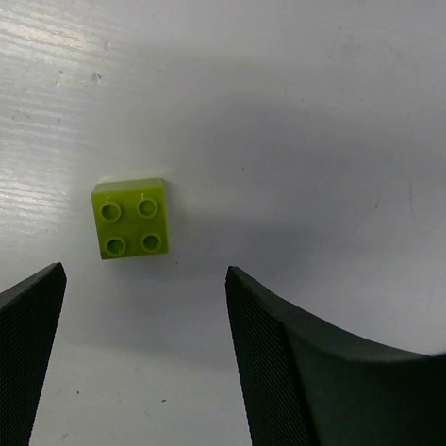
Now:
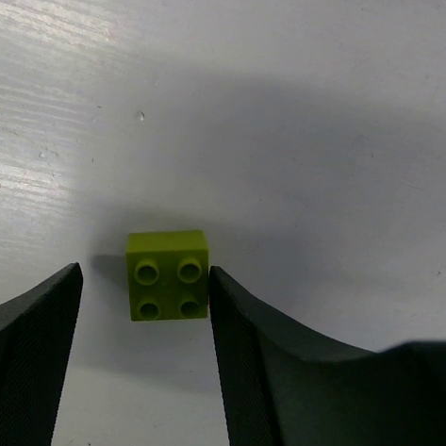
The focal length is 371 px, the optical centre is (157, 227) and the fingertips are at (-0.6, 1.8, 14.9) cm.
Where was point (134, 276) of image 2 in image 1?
[99, 215]
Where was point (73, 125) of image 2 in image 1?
[38, 90]
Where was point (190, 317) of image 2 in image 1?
[152, 250]
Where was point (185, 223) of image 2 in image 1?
[146, 172]
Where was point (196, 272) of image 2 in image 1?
[153, 208]
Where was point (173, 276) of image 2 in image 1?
[134, 212]
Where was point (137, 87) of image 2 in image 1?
[91, 52]
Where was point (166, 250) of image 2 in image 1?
[126, 190]
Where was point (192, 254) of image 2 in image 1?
[149, 192]
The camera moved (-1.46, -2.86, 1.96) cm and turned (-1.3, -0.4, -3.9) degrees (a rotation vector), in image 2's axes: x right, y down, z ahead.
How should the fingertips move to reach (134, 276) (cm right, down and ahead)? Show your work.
Same point in image 1: (99, 215)
Lens distortion: small
Without the rotation = (99, 215) rotated by (1.3, 0.4, 3.9) degrees = (103, 203)
Shift in y = 203 − 276 = -73 px
Pixels from centre = 203 − 227 = -24 px
Depth = (focal length × move down − pixels from centre × move ahead) ÷ shift = (371 × (-2.86) − (-24) × 1.96) ÷ (-73) = (-1061.06 − (-47.04)) ÷ (-73) = -1014.02 ÷ (-73) = 13.9 cm
Right of the camera = (x − centre x) × depth ÷ focal length = (134 − 157) × 13.9 ÷ 371 = -0.9 cm
Down from the camera = (y − centre y) × depth ÷ focal length = (276 − 227) × 13.9 ÷ 371 = 1.8 cm
Offset = (right, down, depth) − fingertips = (-0.9, 1.8, 13.9) − (-0.6, 1.8, 14.9) = (-0.3, 0.0, -1.0) cm
Between the fingers? yes
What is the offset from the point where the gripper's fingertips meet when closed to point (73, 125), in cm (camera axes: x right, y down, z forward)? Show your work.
Same point in image 1: (38, 90)
Lens distortion: small
Without the rotation = (38, 90) rotated by (1.3, 0.4, 3.9) degrees = (50, 73)
Shift in y = 73 − 125 = -52 px
Pixels from centre = 73 − 227 = -154 px
Depth = (focal length × move down − pixels from centre × move ahead) ÷ shift = (371 × (-2.86) − (-154) × 1.96) ÷ (-52) = (-1061.06 − (-301.84)) ÷ (-52) = -759.22 ÷ (-52) = 14.6 cm
Right of the camera = (x − centre x) × depth ÷ focal length = (73 − 157) × 14.6 ÷ 371 = -3.3 cm
Down from the camera = (y − centre y) × depth ÷ focal length = (125 − 227) × 14.6 ÷ 371 = -4.0 cm
Offset = (right, down, depth) − fingertips = (-3.3, -4.0, 14.6) − (-0.6, 1.8, 14.9) = (-2.7, -5.8, -0.3) cm
Between the fingers? no
